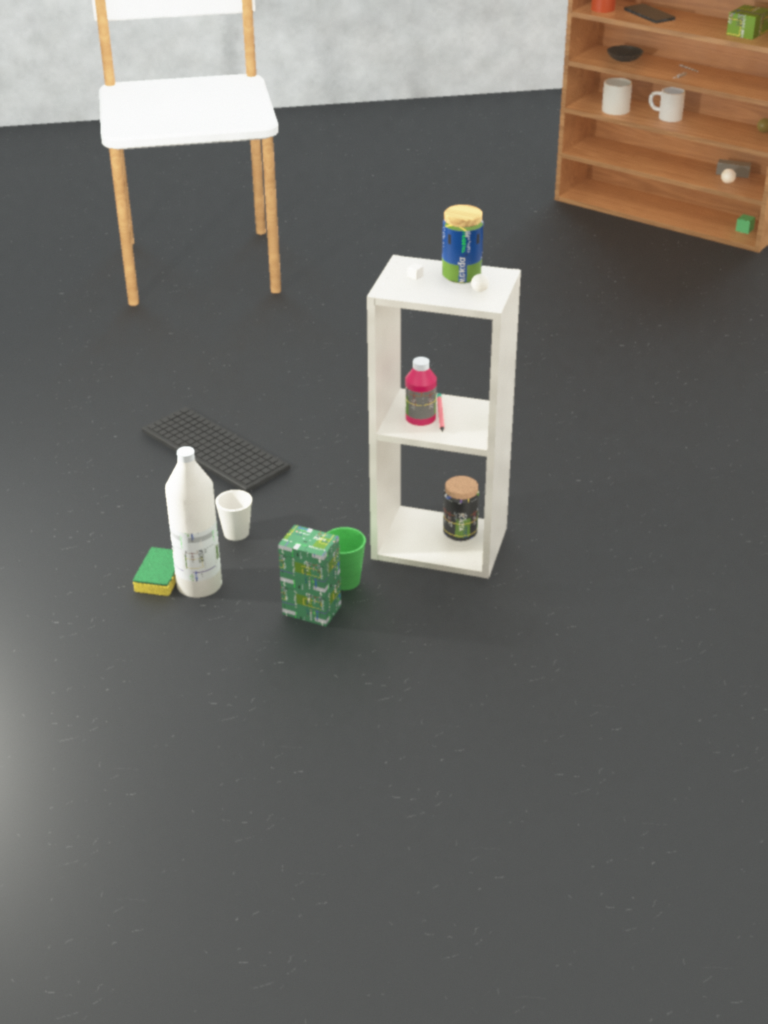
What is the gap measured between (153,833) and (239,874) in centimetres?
16.7

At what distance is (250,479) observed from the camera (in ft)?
10.022

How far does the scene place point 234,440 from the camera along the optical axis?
3.180 meters

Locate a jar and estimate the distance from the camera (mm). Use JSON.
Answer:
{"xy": [460, 508], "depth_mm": 2818}

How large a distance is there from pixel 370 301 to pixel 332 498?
2.043 feet

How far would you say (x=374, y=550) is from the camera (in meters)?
2.835

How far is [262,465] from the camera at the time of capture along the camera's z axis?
10.161ft

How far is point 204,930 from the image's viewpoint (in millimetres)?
2114

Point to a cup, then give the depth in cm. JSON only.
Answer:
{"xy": [350, 556], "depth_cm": 270.9}

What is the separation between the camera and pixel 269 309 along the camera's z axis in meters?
3.727

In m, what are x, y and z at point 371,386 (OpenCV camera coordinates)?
(-0.023, -0.232, 2.614)

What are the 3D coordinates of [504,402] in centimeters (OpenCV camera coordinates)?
(22.5, -20.5, 264.6)

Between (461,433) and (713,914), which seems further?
(461,433)

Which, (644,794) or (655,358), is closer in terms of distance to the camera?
(644,794)

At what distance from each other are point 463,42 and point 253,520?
264.2cm

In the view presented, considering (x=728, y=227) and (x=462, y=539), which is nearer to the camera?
(x=462, y=539)

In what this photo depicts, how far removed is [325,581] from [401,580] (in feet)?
0.734

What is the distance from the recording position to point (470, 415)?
272.4 cm

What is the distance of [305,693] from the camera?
253.1 centimetres
